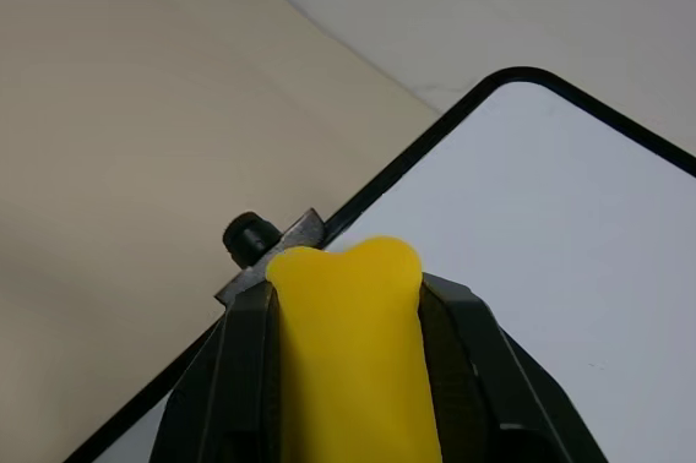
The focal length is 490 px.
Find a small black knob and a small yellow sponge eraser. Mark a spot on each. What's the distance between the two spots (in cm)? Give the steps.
Small black knob: pixel (248, 239), depth ≈ 12.4 cm
Small yellow sponge eraser: pixel (362, 461), depth ≈ 8.2 cm
Difference across the image ≈ 4.5 cm
Depth difference = 12.4 - 8.2 = 4.2 cm
Straight-line distance = √(difference across the image² + depth difference²) = √(4.5² + 4.2²) = 6.2 cm
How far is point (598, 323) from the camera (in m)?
0.11
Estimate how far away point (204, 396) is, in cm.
6.8
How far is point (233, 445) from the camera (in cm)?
6.1
